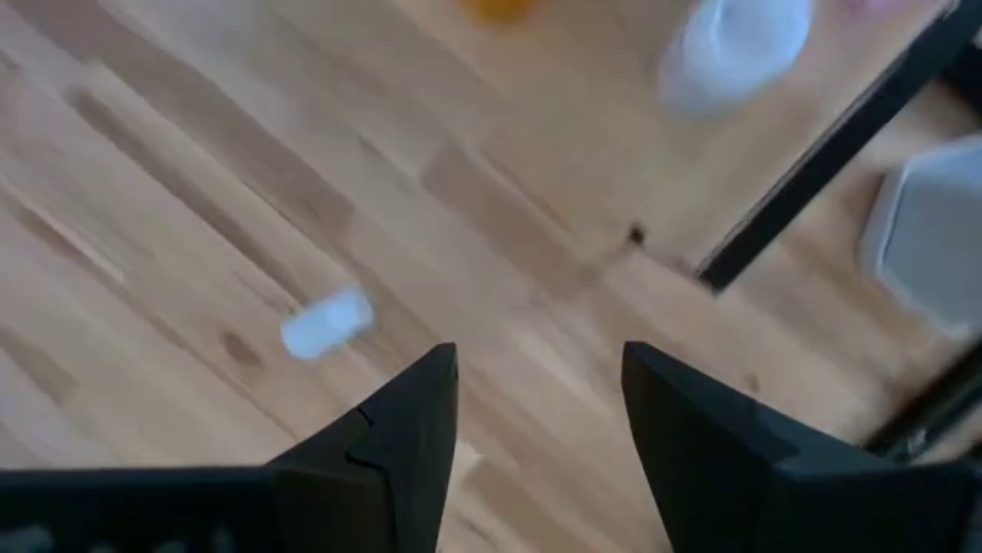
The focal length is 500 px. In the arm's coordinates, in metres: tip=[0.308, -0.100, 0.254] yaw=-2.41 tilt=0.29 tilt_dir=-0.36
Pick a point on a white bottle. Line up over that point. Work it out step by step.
White bottle: at (738, 45)
Where the gripper would land: (565, 268)
Error right in the image ≈ 0.053 m
Error up in the image ≈ 0.085 m
Image right, in the arm's axes = (cos(yaw), sin(yaw)) = (cos(-2.41), sin(-2.41)) = (-0.744, -0.668)
Image up, in the arm's axes = (-sin(yaw), cos(yaw)) = (0.668, -0.744)
Move = error right * image right + error up * image up = 0.053 * (-0.744, -0.668) + 0.085 * (0.668, -0.744) = (0.017, -0.099) m
Target = tip + move = (0.308, -0.100) + (0.017, -0.099) = (0.325, -0.199) m
Distance to move = sqrt(0.017^2 + (-0.099)^2) = 0.100 m
Lined up to begin with (within 0.02 m)? 0.100 >= 0.02, so no
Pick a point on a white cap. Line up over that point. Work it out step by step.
White cap: at (326, 324)
Where the gripper would land: (565, 268)
Error right in the image ≈ -0.183 m
Error up in the image ≈ -0.045 m
Image right, in the arm's axes = (cos(yaw), sin(yaw)) = (cos(-2.41), sin(-2.41)) = (-0.744, -0.668)
Image up, in the arm's axes = (-sin(yaw), cos(yaw)) = (0.668, -0.744)
Move = error right * image right + error up * image up = -0.183 * (-0.744, -0.668) + (-0.045) * (0.668, -0.744) = (0.106, 0.156) m
Target = tip + move = (0.308, -0.100) + (0.106, 0.156) = (0.414, 0.056) m
Distance to move = sqrt(0.106^2 + 0.156^2) = 0.189 m
Lined up to begin with (within 0.02 m)? 0.189 >= 0.02, so no
